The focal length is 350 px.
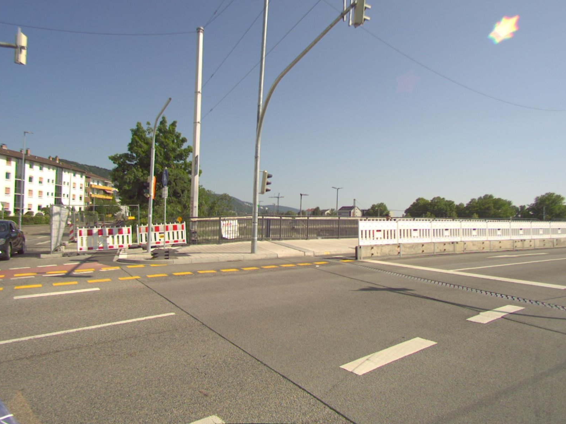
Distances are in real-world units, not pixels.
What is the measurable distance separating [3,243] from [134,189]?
735 inches

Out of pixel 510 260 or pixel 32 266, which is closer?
pixel 32 266

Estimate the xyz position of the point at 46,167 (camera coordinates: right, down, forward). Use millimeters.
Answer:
(-52624, -9585, 74728)

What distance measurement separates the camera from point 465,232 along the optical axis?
1727cm

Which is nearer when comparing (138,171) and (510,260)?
(510,260)

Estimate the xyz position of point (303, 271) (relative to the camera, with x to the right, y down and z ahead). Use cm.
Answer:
(60, 171, 1051)

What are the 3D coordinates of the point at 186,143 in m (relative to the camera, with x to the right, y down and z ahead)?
(-9.39, -6.47, 33.65)

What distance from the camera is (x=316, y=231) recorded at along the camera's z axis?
20426 millimetres

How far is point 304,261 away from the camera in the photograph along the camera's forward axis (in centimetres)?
1308

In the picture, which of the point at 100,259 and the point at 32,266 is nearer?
the point at 32,266

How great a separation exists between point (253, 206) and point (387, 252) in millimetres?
5534

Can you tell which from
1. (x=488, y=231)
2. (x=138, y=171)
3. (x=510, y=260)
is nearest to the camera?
(x=510, y=260)

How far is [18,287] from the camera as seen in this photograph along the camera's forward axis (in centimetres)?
749

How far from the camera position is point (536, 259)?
14554 mm

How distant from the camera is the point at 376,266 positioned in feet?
38.7

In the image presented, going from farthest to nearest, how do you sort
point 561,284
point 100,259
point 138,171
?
1. point 138,171
2. point 100,259
3. point 561,284

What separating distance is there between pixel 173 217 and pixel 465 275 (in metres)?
17.9

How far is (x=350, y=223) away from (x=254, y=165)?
9763mm

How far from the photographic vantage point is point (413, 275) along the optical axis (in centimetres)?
1014

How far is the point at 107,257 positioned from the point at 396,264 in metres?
11.0

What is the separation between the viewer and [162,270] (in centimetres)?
1004

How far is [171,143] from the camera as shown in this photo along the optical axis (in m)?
32.7

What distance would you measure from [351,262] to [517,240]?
463 inches
